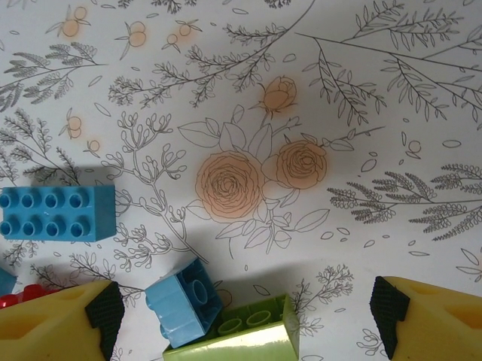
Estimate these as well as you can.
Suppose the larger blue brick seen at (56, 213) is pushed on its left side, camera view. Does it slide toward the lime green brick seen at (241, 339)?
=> yes
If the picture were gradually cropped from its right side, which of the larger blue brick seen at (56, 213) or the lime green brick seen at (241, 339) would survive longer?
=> the larger blue brick
